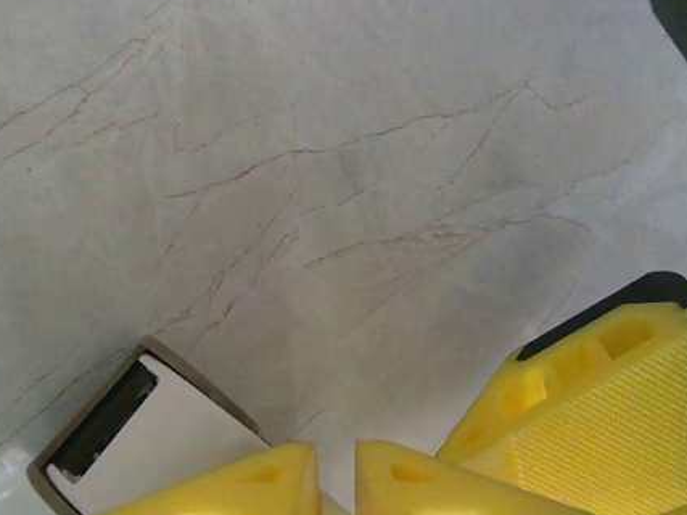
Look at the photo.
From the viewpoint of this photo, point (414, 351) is 0.159 meters away.
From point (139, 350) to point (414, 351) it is 0.072 meters.
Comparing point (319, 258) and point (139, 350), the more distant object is point (319, 258).
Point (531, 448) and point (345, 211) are 0.061 meters apart.
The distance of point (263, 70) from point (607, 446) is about 0.098 meters.
